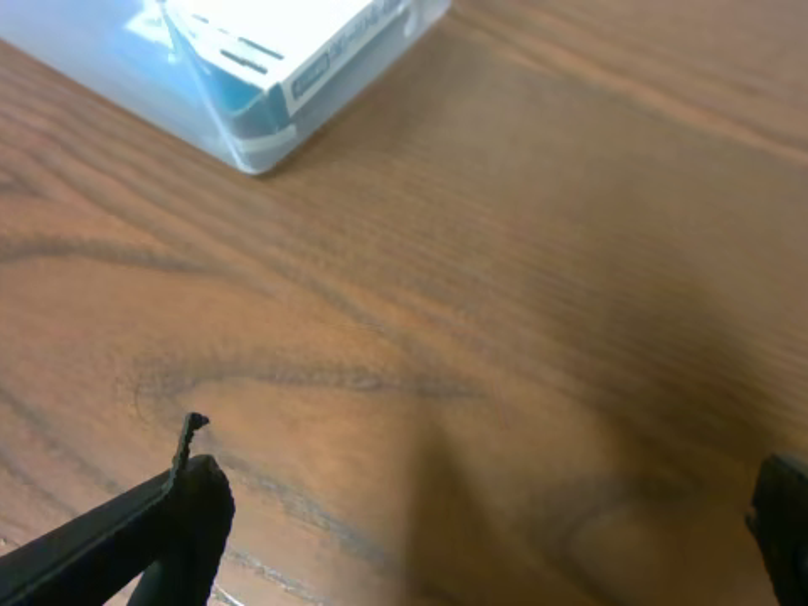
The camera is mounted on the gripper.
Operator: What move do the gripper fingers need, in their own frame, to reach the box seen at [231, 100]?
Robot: Left by 10.8 centimeters; up by 5.3 centimeters; forward by 16.9 centimeters.
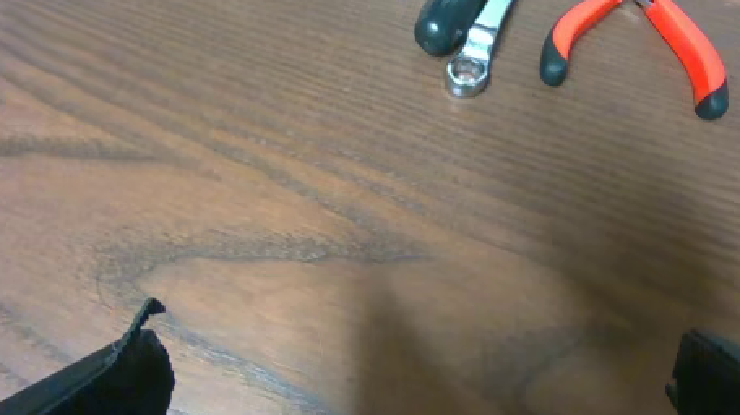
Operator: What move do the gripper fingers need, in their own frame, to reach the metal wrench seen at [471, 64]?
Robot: Right by 2.3 centimeters; up by 2.2 centimeters; forward by 16.0 centimeters.
